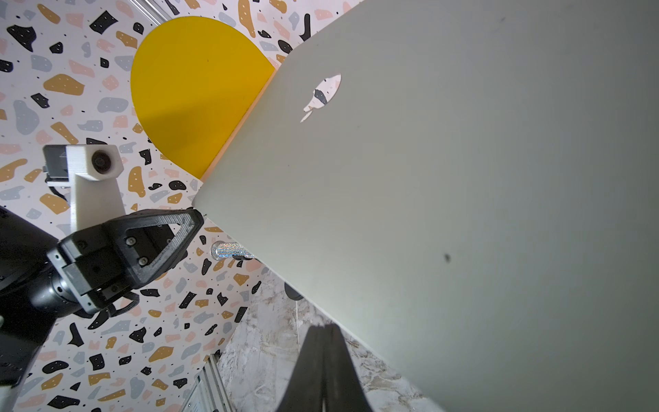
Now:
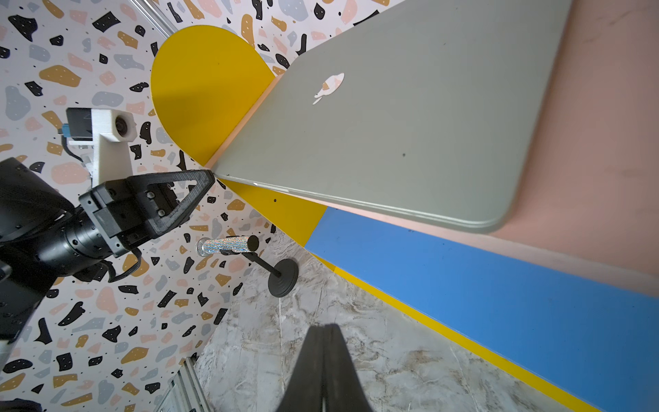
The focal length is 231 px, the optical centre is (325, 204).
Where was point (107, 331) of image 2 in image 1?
[133, 332]
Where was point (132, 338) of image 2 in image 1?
[157, 338]
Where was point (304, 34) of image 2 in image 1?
[307, 14]
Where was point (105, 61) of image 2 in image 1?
[106, 65]
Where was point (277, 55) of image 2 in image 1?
[280, 41]
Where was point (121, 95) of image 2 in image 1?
[126, 99]
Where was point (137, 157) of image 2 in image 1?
[147, 162]
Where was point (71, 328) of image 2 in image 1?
[100, 331]
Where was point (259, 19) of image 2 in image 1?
[257, 1]
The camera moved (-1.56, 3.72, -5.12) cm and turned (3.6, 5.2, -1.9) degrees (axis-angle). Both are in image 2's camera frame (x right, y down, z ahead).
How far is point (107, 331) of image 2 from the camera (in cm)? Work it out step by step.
Match in image 1: (133, 332)
Lens distortion: small, but non-square pixels can throw off triangulation
Estimated depth ≈ 63.9 cm
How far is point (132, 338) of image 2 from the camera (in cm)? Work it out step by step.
Match in image 1: (157, 338)
Lens distortion: small, but non-square pixels can throw off triangulation
Estimated depth ≈ 67.7 cm
